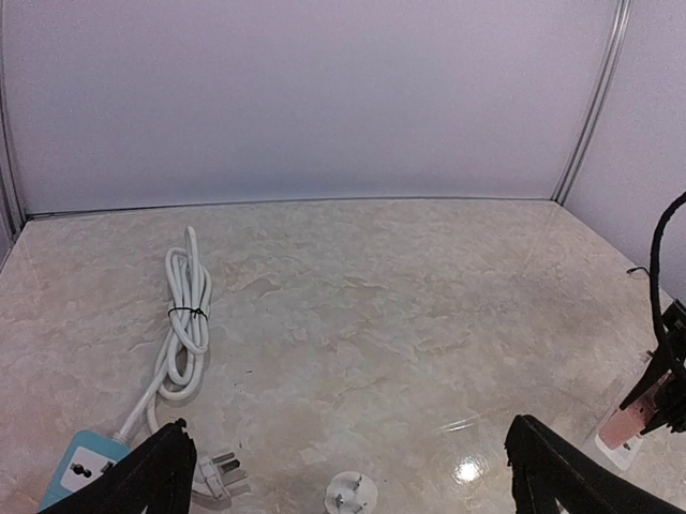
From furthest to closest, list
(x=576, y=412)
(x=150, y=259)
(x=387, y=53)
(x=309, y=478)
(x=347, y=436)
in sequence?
1. (x=387, y=53)
2. (x=150, y=259)
3. (x=576, y=412)
4. (x=347, y=436)
5. (x=309, y=478)

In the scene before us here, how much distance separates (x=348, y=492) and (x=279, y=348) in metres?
0.167

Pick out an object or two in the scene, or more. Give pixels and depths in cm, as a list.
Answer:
- strip [616,456]: 24.8 cm
- back wall [322,96]: 53.7 cm

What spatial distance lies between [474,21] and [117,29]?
0.560 m

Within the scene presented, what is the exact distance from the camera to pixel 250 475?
23.8cm

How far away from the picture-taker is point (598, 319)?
1.548 ft

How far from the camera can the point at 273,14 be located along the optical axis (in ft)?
1.436

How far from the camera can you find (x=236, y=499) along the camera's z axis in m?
0.220

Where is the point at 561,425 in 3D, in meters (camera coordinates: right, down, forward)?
(0.218, 0.169, 0.312)

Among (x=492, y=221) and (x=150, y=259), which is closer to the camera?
(x=150, y=259)

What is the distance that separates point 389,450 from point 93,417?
0.242m

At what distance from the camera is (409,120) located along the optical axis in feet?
2.034

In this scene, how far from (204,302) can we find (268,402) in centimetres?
12.1

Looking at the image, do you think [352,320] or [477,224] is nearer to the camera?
[352,320]

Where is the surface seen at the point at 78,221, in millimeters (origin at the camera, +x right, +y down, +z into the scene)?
(-375, -52, 444)

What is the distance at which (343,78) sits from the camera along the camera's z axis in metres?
0.533

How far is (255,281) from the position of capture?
420mm

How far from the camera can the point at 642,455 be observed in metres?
0.279
